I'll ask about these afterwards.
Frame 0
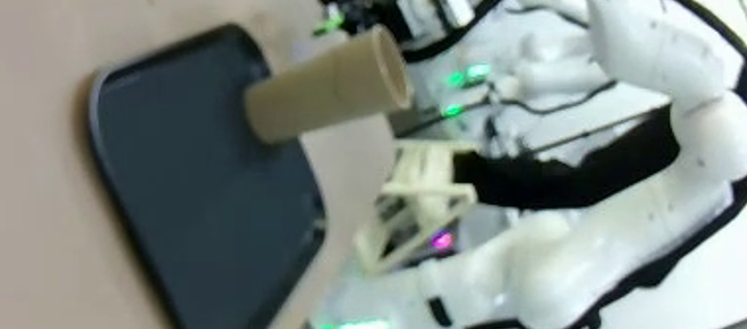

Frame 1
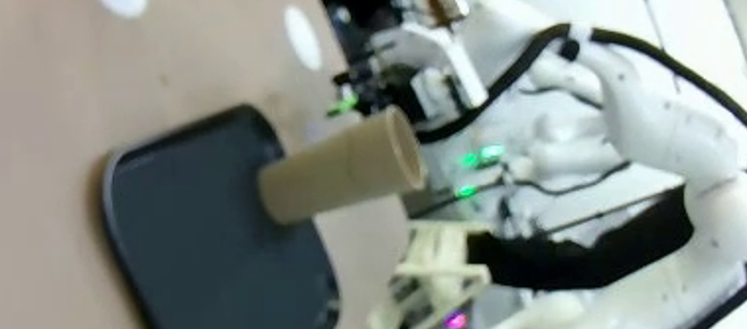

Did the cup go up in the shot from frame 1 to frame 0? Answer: yes
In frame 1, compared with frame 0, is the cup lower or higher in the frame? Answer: lower
